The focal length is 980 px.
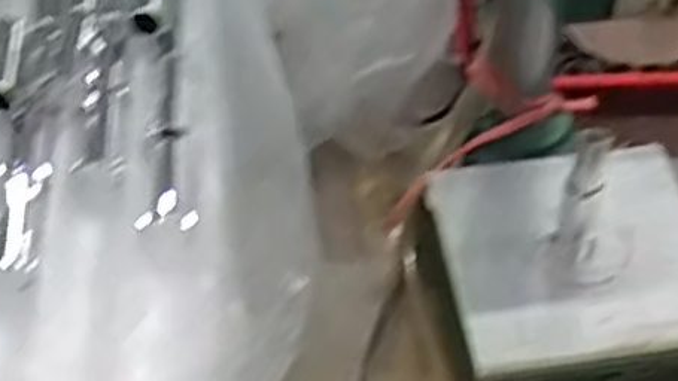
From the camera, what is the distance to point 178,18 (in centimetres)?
47.2

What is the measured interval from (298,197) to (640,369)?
0.169 meters

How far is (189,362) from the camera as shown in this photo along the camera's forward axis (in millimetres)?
336

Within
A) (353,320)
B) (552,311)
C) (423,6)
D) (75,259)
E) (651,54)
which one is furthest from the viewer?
(423,6)

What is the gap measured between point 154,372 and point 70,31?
198mm

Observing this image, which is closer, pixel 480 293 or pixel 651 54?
pixel 651 54

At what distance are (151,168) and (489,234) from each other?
0.160 meters

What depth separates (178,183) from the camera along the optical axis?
0.406 metres

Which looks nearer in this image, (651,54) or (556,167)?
(651,54)

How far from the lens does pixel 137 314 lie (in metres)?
0.361

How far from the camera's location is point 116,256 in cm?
38.5

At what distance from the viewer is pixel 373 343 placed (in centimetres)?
47.1

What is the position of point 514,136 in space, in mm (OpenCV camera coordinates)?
(92, -28, 515)

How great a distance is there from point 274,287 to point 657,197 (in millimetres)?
210

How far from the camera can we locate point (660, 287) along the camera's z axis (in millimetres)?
438

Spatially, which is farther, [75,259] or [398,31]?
[398,31]

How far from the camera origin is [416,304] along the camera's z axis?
0.473m

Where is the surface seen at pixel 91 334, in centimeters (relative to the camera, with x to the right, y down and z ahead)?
(-9.0, 5.2, 35.8)

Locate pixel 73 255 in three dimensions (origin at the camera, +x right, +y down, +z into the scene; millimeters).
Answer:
(-104, 25, 387)

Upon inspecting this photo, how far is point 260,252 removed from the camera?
1.239 feet

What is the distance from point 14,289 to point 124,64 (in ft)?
0.416

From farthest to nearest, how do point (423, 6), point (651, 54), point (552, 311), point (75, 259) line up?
point (423, 6) > point (552, 311) > point (75, 259) > point (651, 54)

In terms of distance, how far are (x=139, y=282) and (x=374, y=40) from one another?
20.9 cm
